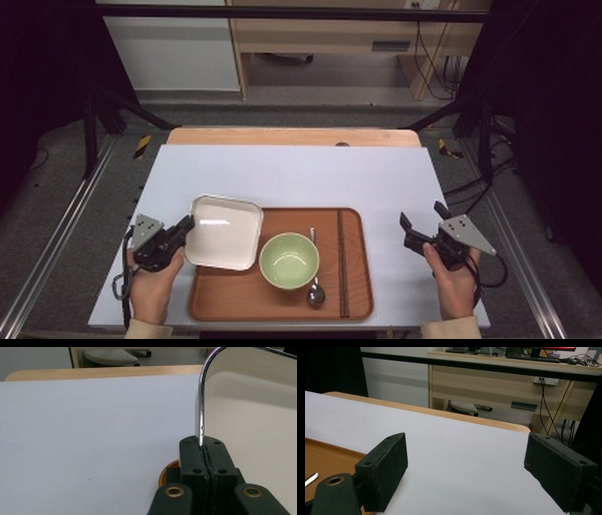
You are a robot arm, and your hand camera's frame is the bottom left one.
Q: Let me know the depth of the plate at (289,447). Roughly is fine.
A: ~7 in
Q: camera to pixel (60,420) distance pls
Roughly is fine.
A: ~12 in
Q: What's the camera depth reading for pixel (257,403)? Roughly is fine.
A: ~7 in
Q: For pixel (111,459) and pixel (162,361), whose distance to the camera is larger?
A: pixel (162,361)
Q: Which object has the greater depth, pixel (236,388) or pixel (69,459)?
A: pixel (69,459)
